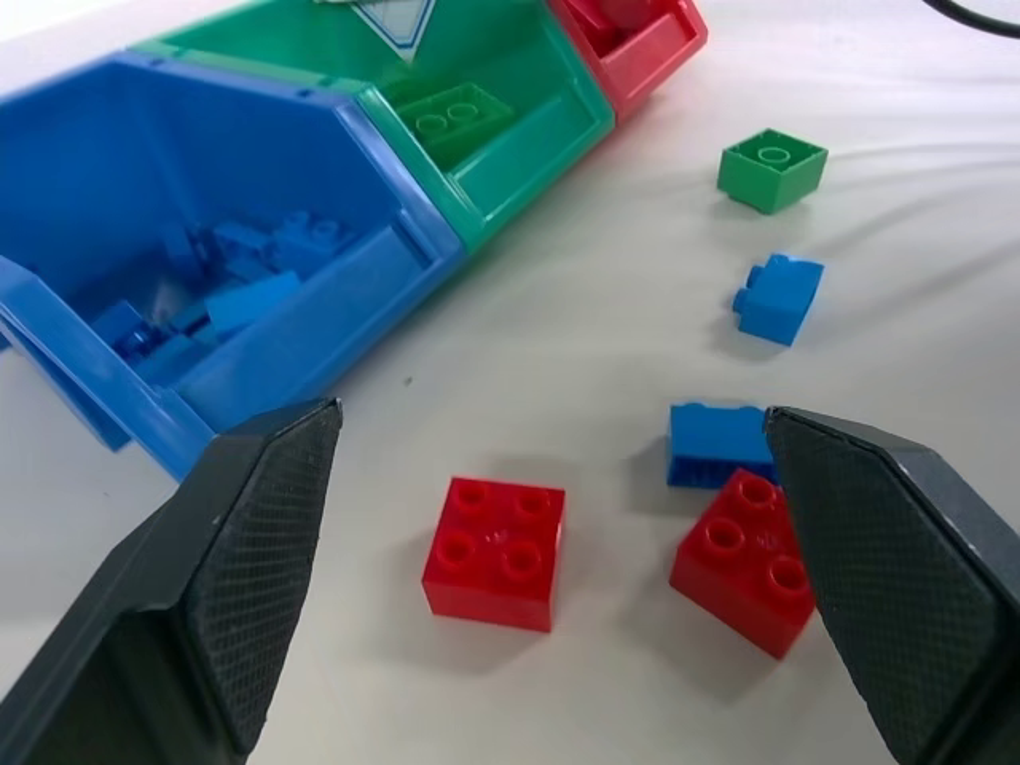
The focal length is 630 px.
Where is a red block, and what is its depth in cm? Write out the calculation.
Pixel: (496, 553)
Opposite edges: (484, 622), (502, 481)
Size in the image = √((502 − 484)² + (622 − 481)²) = 142 px
Physical size ≈ 3.6 cm
Depth = focal length × physical size ÷ size in the image = 630 × 3.6 ÷ 142 = 16.0 cm
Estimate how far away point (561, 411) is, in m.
0.211
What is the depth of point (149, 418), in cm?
16.3
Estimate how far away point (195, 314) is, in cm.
24.0
